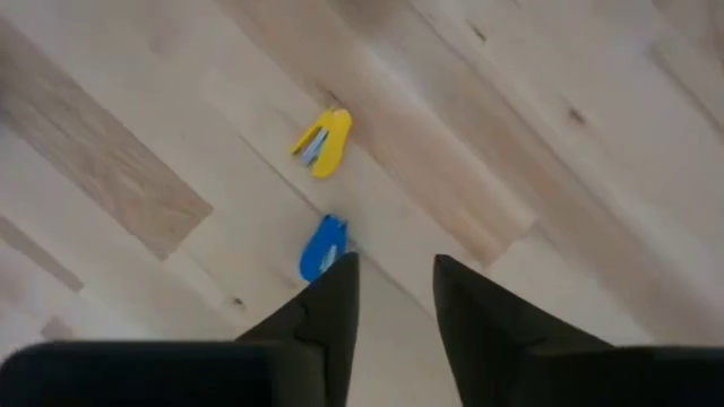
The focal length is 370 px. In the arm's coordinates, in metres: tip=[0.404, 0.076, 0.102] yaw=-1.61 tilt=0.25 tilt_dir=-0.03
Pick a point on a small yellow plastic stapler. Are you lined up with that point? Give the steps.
Small yellow plastic stapler: pixel (322, 143)
Going straight down, the gripper lands at: (381, 217)
Offset right in the image ~ -0.033 m
Offset up in the image ~ 0.044 m
Image right, in the arm's axes = (cos(yaw), sin(yaw)) = (cos(-1.61), sin(-1.61)) = (-0.039, -0.999)
Image up, in the arm's axes = (-sin(yaw), cos(yaw)) = (0.999, -0.039)
Move = offset right * image right + offset up * image up = -0.033 * (-0.039, -0.999) + 0.044 * (0.999, -0.039) = (0.045, 0.031) m
New position = tip + move = (0.404, 0.076) + (0.045, 0.031) = (0.449, 0.107) m
Length of the move = sqrt(0.045**2 + 0.031**2) = 0.055 m
Lined up (within 0.02 m)? 0.055 >= 0.02, so no
